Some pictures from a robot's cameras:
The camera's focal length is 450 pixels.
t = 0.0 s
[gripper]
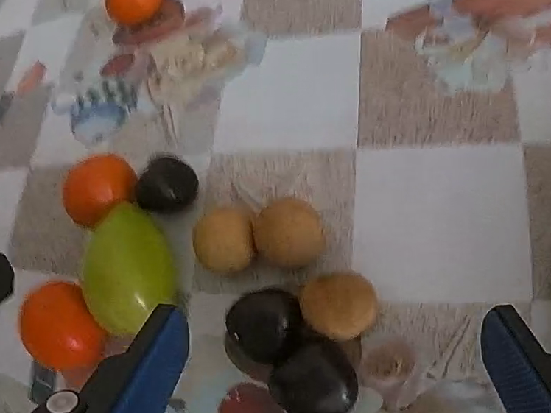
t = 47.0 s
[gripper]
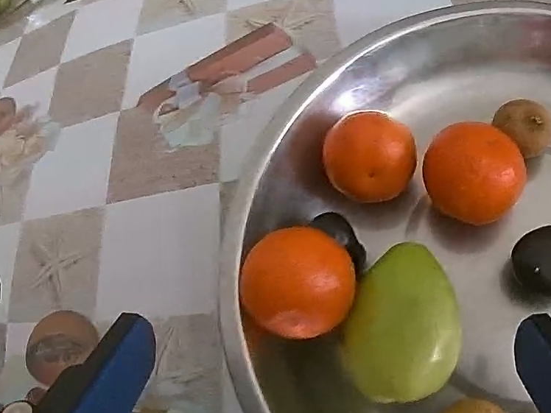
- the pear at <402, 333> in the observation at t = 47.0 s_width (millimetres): 38
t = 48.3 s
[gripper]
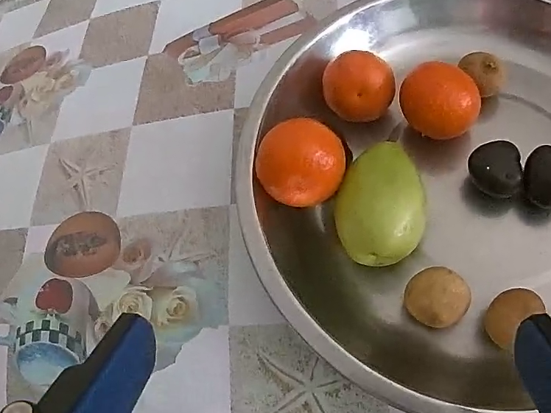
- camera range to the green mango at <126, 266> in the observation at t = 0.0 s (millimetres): 154
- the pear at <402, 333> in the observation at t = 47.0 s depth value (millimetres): 132
